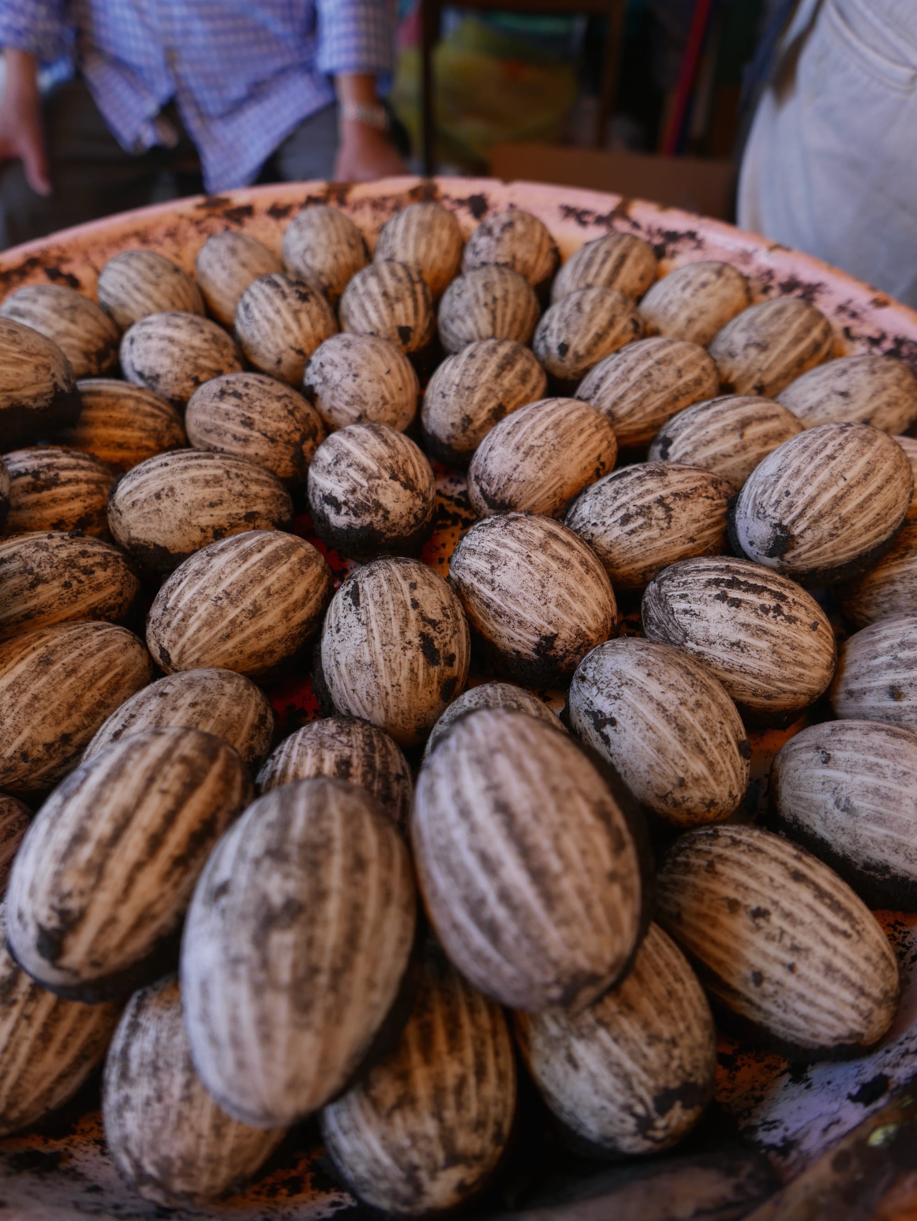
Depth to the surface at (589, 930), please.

Approximately 15.1cm.

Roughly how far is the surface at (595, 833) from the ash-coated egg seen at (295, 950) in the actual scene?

Somewhere around 5.6cm.

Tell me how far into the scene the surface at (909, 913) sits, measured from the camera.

The camera is 20.9cm from the surface at (909, 913).

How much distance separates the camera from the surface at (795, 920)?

Roughly 18.1cm.

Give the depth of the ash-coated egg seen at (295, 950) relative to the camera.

14.5cm.

